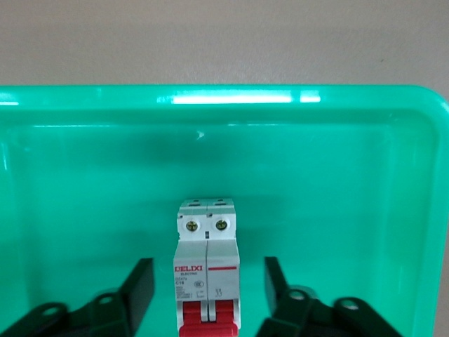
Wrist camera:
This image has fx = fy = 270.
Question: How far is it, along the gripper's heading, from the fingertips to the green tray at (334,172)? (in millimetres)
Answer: 45 millimetres ahead.

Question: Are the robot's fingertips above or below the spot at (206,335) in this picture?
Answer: The robot's fingertips appear above the spot at (206,335) in the picture.

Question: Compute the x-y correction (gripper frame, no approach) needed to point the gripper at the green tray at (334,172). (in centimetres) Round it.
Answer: Shift 9 centimetres to the right and 5 centimetres up.

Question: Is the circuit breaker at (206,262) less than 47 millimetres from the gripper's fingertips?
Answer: Yep.

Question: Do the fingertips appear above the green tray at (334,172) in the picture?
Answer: Nope.

